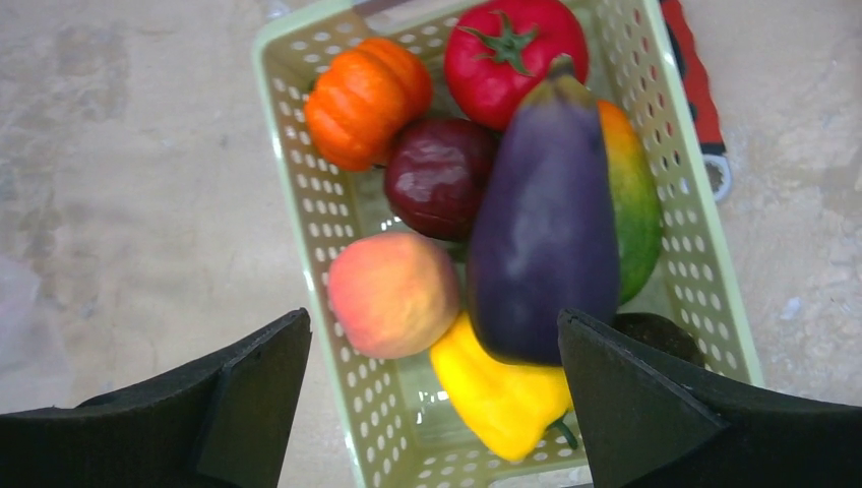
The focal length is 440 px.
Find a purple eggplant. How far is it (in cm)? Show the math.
Location: (543, 251)
Edge pixels: (543, 80), (543, 364)
Size in pixels = 364 - 80 = 284 px
Real size ≈ 13.2 cm
Distance from the camera = focal length · real size / size in pixels = 440 · 13.2 / 284 = 20.5 cm
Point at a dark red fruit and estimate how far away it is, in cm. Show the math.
Location: (444, 151)
Edge pixels: (418, 231), (455, 118)
Size in pixels = √((455 - 418)² + (231 - 118)²) = 119 px
Real size ≈ 6.7 cm
Distance from the camera = focal length · real size / size in pixels = 440 · 6.7 / 119 = 24.8 cm
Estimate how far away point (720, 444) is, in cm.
6.5
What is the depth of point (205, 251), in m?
0.348
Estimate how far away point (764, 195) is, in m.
0.272
